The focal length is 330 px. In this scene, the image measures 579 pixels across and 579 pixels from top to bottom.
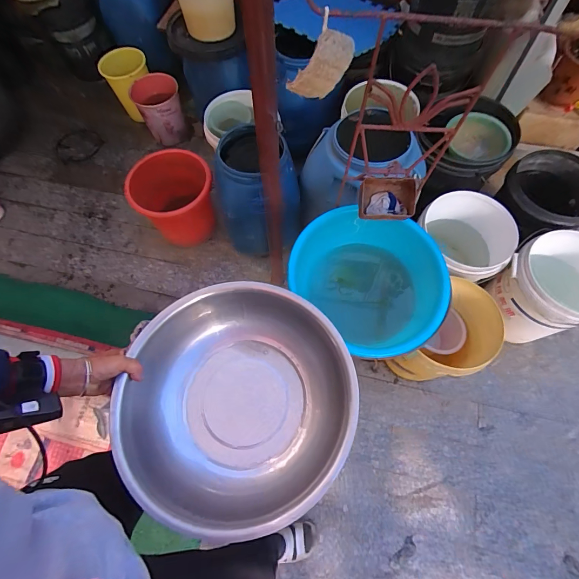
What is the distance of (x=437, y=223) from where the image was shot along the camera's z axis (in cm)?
126.0

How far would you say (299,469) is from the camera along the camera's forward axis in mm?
520

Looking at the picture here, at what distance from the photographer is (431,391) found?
3.986 feet

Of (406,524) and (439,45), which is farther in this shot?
(439,45)

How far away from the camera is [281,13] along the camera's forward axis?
57.36 inches

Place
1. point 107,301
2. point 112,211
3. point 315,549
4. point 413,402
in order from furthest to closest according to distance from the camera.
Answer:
point 112,211
point 107,301
point 413,402
point 315,549

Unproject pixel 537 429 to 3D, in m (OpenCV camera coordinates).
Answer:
(0.861, 0.484, 1.160)

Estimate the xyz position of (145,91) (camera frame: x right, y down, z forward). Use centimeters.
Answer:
(-69.2, -94.8, 160.1)

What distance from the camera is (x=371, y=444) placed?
1.149 m

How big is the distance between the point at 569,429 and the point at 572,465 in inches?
4.50

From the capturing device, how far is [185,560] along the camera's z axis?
21.48 inches

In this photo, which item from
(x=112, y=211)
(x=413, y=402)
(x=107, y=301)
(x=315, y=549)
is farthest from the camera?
(x=112, y=211)

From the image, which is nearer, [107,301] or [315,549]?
[315,549]

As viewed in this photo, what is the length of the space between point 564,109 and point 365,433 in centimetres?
143.4

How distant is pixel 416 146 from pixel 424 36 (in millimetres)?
621

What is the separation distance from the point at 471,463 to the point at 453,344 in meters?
0.417

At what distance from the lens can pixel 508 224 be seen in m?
1.181

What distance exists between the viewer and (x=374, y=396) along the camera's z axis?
4.011 feet

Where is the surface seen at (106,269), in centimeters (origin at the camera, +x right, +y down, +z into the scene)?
(-78.2, -8.6, 142.7)

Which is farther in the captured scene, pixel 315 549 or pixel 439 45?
pixel 439 45

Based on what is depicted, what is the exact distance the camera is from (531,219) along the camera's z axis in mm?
1151

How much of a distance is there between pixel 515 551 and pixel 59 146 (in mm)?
2561

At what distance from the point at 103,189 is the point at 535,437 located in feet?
6.775
